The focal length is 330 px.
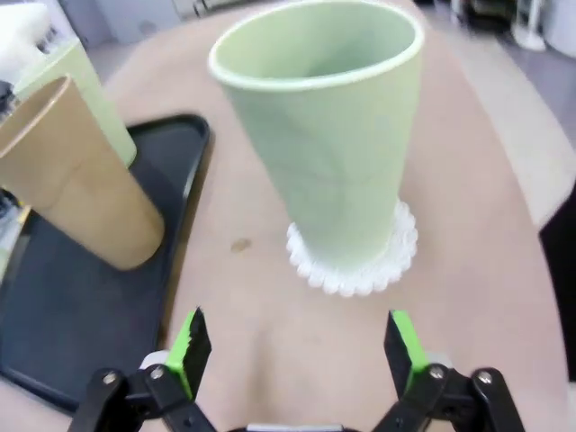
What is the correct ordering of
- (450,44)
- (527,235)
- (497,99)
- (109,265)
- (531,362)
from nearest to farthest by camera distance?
1. (531,362)
2. (527,235)
3. (109,265)
4. (497,99)
5. (450,44)

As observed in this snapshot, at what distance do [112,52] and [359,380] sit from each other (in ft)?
14.386

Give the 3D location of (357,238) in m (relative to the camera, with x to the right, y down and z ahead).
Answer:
(0.039, 0.007, 0.183)

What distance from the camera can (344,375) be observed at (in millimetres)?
190

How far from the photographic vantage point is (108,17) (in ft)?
9.486

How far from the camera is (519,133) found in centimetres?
130.1

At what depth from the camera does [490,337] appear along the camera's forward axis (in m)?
0.179

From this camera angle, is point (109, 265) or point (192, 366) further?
point (109, 265)

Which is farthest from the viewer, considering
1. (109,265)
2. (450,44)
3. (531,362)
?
(450,44)

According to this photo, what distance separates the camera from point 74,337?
0.781 ft

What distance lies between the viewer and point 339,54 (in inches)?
5.99

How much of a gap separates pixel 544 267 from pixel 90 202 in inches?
12.98

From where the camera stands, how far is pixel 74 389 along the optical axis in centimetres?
21.2

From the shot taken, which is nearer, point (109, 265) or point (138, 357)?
point (138, 357)

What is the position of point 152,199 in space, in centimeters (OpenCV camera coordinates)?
(-13.7, -2.7, 30.8)

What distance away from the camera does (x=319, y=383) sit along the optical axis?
0.625ft

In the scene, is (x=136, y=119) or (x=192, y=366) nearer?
(x=192, y=366)

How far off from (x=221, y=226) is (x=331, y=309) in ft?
0.384

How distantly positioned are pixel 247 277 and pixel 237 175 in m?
0.105

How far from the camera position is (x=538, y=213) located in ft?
3.475

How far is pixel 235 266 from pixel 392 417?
18.9 cm

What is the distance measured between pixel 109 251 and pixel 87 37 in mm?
5192

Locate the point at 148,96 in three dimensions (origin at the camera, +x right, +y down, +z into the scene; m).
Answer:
(-0.214, -0.198, 0.439)
